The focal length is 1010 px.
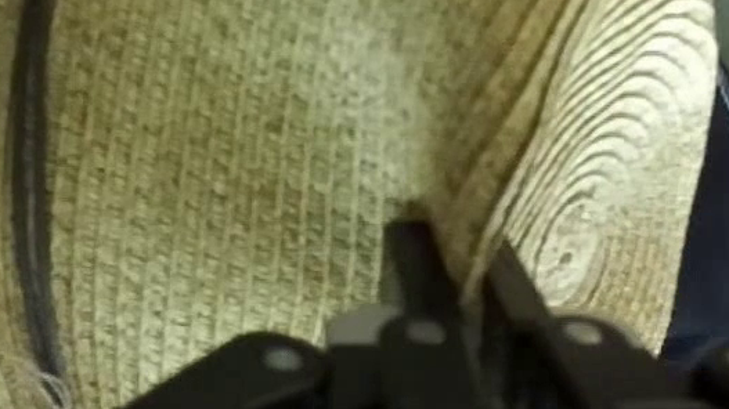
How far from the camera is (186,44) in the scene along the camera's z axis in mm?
178

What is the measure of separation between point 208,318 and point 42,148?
0.151 feet

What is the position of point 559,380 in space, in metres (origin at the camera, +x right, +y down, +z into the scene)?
(0.022, 0.021, 0.122)

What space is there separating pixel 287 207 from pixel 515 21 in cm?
4.9

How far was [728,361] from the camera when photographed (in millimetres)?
126

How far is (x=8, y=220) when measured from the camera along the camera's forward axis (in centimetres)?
19.1

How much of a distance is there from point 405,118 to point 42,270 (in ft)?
0.258

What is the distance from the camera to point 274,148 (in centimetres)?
17.5

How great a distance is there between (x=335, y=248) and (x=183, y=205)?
0.030 m

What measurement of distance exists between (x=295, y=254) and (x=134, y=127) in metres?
0.038

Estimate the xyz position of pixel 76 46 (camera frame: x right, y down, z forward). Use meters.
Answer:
(-0.054, -0.030, 0.185)

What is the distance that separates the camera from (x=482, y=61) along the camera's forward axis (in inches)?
6.57

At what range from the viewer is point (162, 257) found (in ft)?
0.604

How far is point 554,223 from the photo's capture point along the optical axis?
0.599 feet

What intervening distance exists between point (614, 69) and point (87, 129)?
0.096 meters

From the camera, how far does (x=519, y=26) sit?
0.167 metres

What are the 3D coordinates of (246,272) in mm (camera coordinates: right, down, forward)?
(-21, 12, 178)

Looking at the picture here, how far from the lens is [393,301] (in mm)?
148
